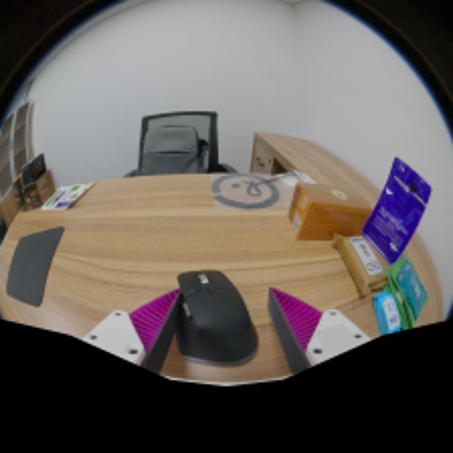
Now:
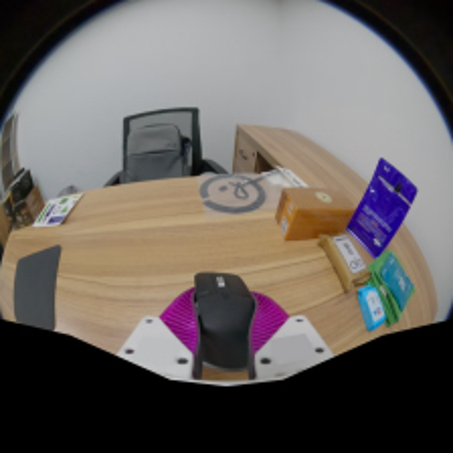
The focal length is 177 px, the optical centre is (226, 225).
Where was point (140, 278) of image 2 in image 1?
[136, 263]
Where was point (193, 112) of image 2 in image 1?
[211, 116]
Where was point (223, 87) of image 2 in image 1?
[242, 95]
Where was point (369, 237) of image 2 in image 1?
[385, 241]
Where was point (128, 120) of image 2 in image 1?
[146, 120]
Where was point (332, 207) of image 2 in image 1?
[348, 204]
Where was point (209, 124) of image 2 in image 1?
[227, 131]
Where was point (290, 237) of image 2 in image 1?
[302, 236]
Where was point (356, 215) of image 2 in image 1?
[373, 218]
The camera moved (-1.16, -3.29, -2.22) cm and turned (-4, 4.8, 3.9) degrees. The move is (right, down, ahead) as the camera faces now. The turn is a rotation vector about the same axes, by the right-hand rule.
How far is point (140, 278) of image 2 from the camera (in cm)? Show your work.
In image 1: (136, 263)
Lens distortion: too large to triangulate
Depth by eye ≈ 24.0 cm
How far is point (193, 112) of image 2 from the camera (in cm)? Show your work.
In image 1: (211, 116)
Lens distortion: too large to triangulate
Depth by eye ≈ 79.5 cm
